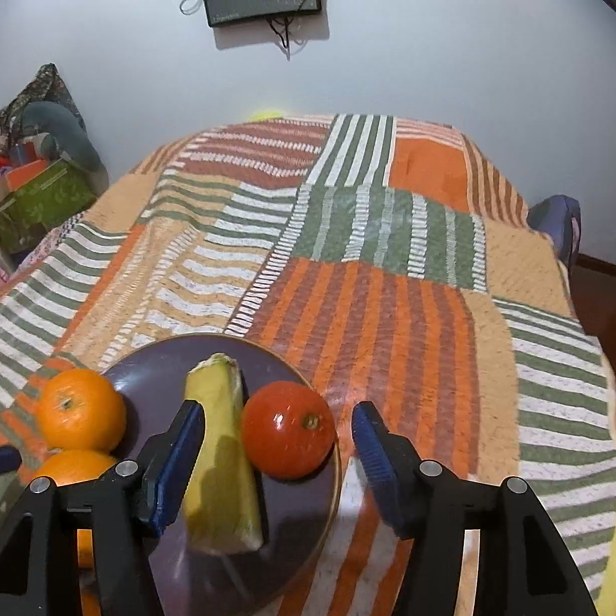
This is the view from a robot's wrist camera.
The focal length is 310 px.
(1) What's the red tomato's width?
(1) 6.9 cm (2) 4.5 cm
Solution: (2) 4.5 cm
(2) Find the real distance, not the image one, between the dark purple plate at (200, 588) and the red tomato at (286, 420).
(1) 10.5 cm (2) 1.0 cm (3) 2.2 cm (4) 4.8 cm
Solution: (1) 10.5 cm
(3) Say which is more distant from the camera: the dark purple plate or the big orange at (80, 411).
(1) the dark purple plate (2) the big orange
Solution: (2) the big orange
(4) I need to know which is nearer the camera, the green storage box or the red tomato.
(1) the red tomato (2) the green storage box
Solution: (1) the red tomato
